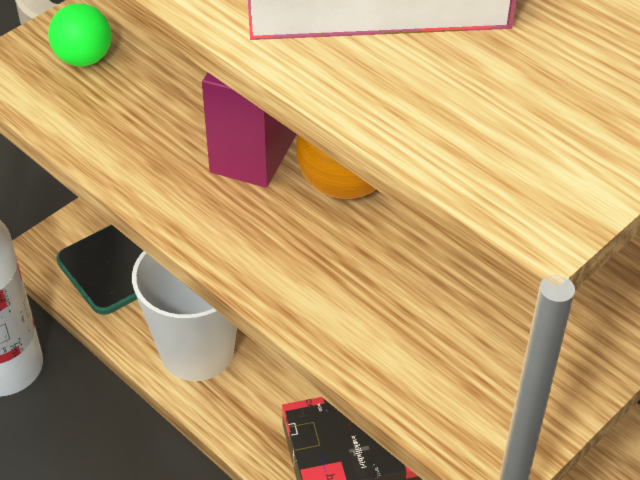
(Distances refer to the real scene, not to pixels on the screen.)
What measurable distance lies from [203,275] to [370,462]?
0.198 meters

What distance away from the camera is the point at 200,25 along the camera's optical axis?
24.09 inches

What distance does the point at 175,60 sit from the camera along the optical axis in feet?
2.922

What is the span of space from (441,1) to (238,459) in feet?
1.382

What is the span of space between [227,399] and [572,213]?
1.504 ft

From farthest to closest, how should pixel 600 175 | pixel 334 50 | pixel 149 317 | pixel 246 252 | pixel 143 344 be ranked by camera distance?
pixel 143 344 > pixel 149 317 > pixel 246 252 > pixel 334 50 > pixel 600 175

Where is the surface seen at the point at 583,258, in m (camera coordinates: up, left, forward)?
(-0.007, -0.107, 0.515)

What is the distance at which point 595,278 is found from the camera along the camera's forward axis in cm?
76.1

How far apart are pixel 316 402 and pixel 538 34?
0.377 m

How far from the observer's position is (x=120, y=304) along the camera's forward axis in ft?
3.237

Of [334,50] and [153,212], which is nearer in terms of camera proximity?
[334,50]

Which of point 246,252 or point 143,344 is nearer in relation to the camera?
point 246,252

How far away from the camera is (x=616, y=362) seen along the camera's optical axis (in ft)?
2.363

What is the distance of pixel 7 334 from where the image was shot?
35.75 inches

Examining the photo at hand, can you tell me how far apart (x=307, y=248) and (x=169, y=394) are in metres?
0.221

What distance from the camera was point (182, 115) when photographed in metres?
0.853

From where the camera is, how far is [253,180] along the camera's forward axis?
807 mm

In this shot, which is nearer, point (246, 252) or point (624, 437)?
point (246, 252)

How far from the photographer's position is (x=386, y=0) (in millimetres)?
595

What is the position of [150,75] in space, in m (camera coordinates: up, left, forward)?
(0.114, 0.117, 0.880)

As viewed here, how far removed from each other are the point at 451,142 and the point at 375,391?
0.196 m

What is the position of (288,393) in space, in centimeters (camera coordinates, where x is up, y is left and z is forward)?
(-11.3, 2.3, 94.0)

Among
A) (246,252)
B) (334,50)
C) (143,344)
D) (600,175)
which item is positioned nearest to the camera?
(600,175)
